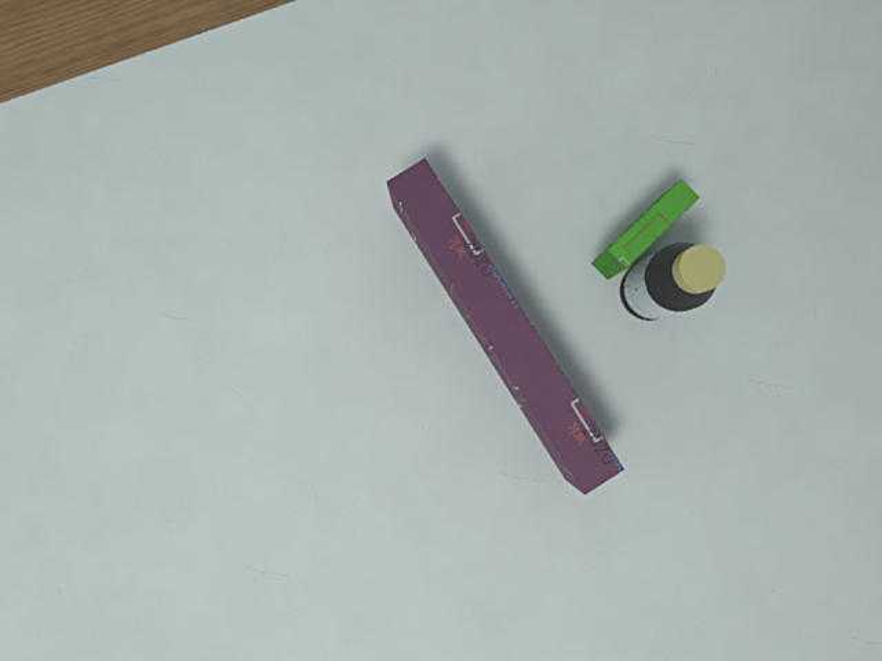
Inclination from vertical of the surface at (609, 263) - 0 degrees
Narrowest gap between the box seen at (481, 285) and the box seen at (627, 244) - 3.1 inches
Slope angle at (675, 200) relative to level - 0 degrees
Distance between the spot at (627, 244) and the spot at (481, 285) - 4.5 inches
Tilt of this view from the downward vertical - 4 degrees
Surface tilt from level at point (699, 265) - 0 degrees
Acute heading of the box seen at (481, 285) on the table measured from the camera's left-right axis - 58 degrees
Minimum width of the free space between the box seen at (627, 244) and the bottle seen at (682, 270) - 0.2 inches
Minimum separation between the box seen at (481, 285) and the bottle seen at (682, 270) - 3.3 inches
